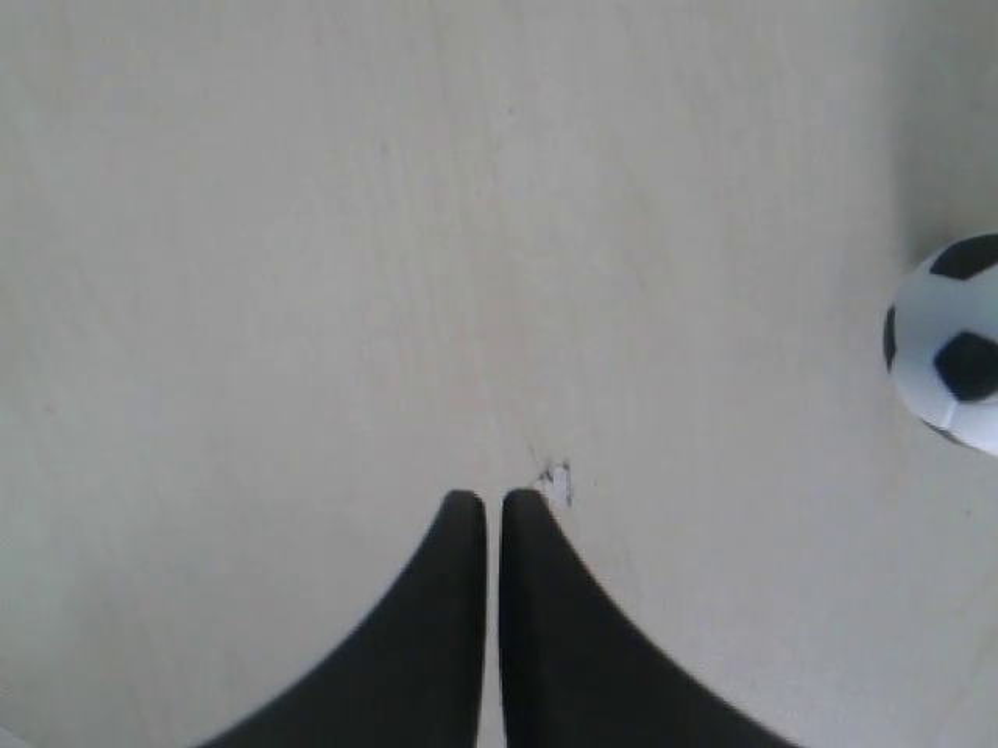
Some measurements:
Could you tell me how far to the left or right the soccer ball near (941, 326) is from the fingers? 6.5 centimetres to the right
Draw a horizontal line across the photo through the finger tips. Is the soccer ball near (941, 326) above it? yes
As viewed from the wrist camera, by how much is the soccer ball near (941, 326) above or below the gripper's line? 3.4 centimetres up
